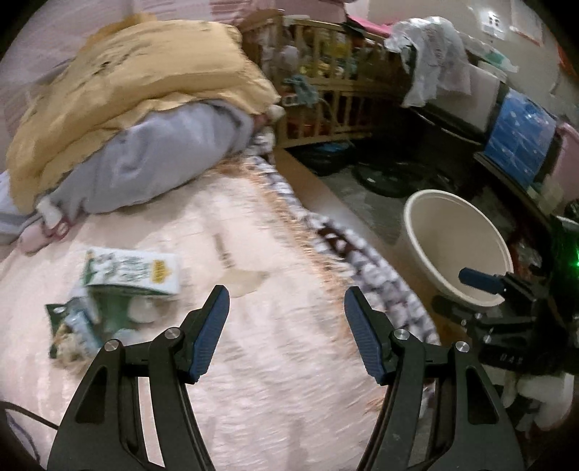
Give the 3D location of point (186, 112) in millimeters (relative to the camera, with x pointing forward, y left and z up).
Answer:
(294, 161, 200)

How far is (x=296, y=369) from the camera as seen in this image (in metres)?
0.177

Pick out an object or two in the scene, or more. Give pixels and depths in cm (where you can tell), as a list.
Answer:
- crumpled green wrapper (71,332)
- grey pillow (163,159): 28.8 cm
- wooden crib (326,83): 83.7 cm

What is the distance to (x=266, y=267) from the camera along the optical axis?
26.0cm

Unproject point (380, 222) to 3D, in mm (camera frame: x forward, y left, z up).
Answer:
(992, -444, 69)

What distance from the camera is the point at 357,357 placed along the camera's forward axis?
0.184 metres

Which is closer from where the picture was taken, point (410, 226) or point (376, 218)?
point (410, 226)

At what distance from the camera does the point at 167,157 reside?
290 mm

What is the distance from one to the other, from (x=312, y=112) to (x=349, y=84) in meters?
0.245

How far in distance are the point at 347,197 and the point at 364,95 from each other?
573 millimetres

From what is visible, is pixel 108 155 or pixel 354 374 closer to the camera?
pixel 354 374

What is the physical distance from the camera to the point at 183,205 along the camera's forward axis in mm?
343

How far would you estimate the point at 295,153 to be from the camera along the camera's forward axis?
1101mm

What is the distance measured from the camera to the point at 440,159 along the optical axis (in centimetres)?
108.3

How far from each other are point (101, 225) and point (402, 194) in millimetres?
1293

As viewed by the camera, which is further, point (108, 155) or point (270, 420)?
point (108, 155)

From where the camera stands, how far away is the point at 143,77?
244 millimetres

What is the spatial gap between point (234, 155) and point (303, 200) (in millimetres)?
158
